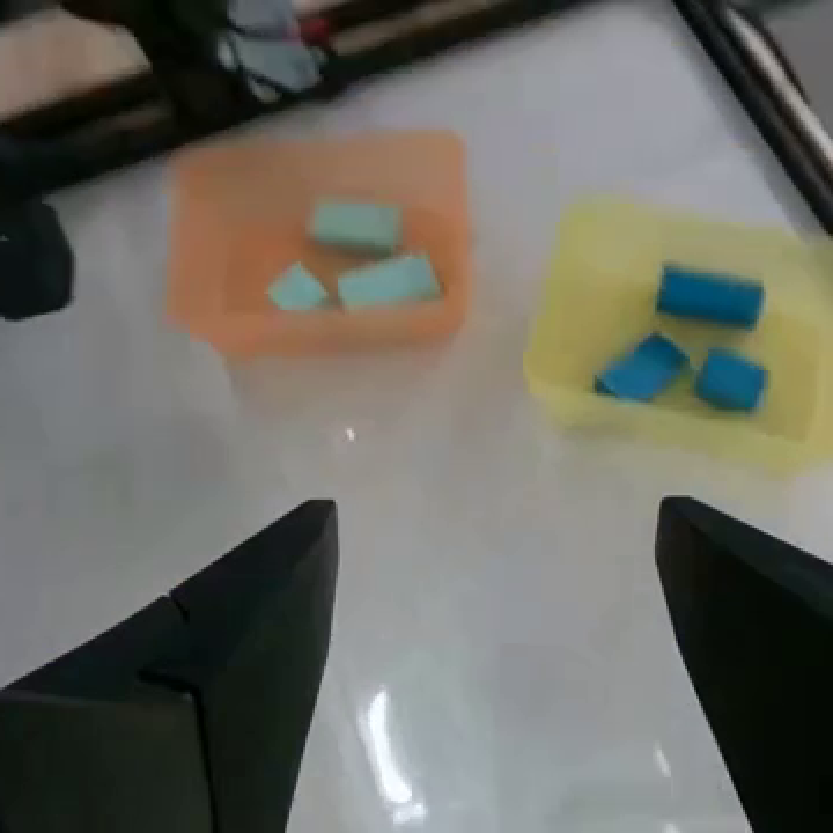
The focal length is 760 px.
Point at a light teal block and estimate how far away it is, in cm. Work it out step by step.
Location: (394, 281)
Edges: (338, 289), (434, 275)
Size in pixels = √((434 - 338)² + (289 - 275)²) = 97 px
Physical size ≈ 6.2 cm
Distance = focal length × physical size / size in pixels = 760 × 6.2 / 97 = 48.6 cm
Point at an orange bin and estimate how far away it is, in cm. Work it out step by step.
Location: (251, 183)
Edges: (173, 255), (468, 233)
Size in pixels = √((468 - 173)² + (255 - 233)²) = 296 px
Physical size ≈ 18.7 cm
Distance = focal length × physical size / size in pixels = 760 × 18.7 / 296 = 48.0 cm
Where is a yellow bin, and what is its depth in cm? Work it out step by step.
Location: (822, 327)
Edges: (688, 446), (728, 225)
Size in pixels = √((728 - 688)² + (446 - 225)²) = 225 px
Physical size ≈ 13.2 cm
Distance = focal length × physical size / size in pixels = 760 × 13.2 / 225 = 44.6 cm
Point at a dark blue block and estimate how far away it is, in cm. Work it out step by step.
Location: (704, 297)
Edges: (659, 288), (759, 305)
Size in pixels = √((759 - 659)² + (305 - 288)²) = 101 px
Physical size ≈ 6.1 cm
Distance = focal length × physical size / size in pixels = 760 × 6.1 / 101 = 45.9 cm
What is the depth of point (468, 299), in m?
0.463
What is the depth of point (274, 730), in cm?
7.5
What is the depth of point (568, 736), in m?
0.412
